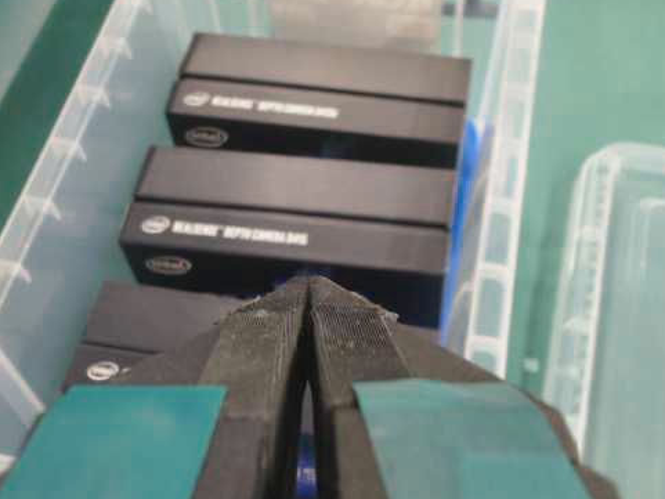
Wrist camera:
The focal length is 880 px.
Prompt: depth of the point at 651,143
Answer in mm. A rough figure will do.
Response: about 550 millimeters

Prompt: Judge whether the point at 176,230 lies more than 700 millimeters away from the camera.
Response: no

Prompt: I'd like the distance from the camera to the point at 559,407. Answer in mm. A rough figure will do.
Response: about 449 millimeters

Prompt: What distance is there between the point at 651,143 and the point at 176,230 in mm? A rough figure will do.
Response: about 317 millimeters

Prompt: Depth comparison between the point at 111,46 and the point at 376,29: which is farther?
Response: the point at 376,29

